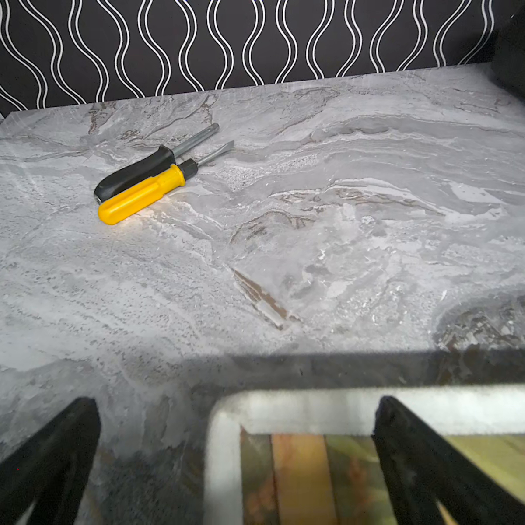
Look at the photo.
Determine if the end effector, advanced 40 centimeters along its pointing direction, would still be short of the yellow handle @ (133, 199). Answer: No.
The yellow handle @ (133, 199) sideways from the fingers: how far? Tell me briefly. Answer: Approximately 8.3 centimeters to the left.
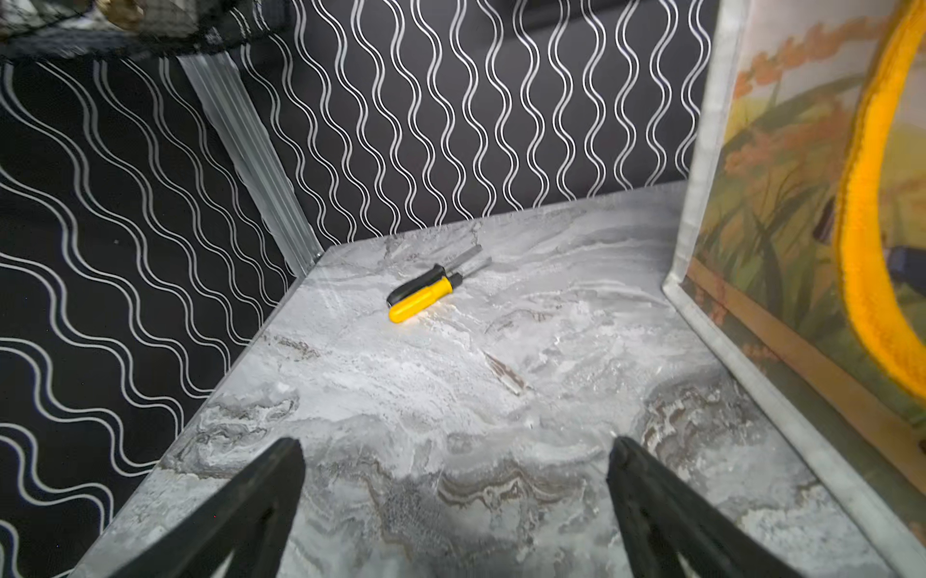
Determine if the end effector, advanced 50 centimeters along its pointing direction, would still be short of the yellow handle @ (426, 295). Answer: No.
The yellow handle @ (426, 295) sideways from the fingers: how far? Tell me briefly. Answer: Approximately 3.4 centimeters to the left.
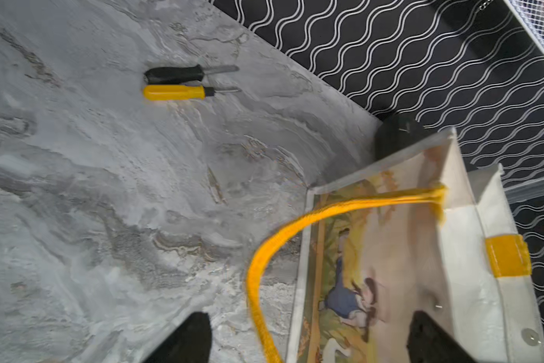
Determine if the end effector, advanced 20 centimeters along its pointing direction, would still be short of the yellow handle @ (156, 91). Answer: Yes.
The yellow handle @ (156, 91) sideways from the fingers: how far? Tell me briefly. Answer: Approximately 19.8 centimeters to the left.
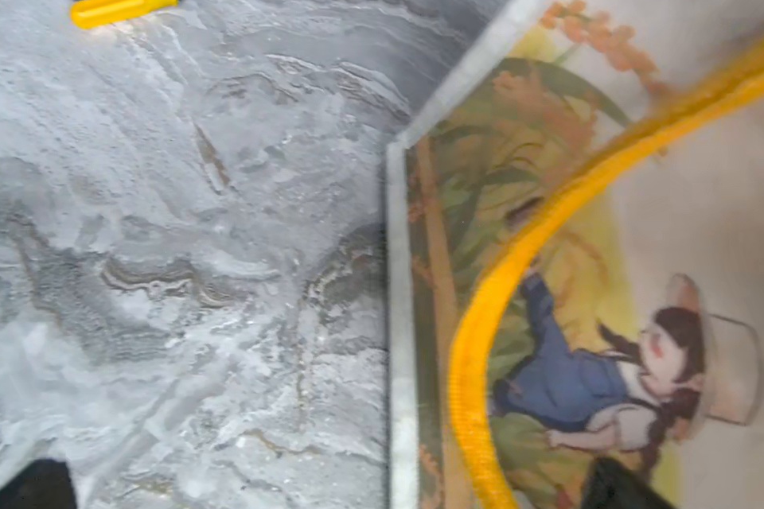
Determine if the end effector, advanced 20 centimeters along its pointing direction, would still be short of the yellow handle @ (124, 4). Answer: Yes.
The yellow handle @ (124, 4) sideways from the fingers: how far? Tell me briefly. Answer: Approximately 14.4 centimeters to the left.
